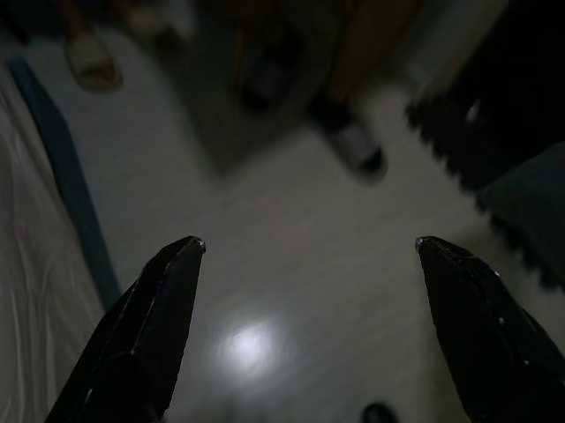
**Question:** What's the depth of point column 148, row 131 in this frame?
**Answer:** roughly 91.6 cm

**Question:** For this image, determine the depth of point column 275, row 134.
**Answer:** roughly 94.8 cm

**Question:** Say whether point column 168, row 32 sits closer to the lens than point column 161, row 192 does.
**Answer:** no

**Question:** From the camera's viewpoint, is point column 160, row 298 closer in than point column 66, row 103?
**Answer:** yes

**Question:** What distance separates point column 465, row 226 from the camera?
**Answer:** roughly 87.3 cm

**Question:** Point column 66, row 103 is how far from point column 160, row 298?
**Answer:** roughly 102.8 cm

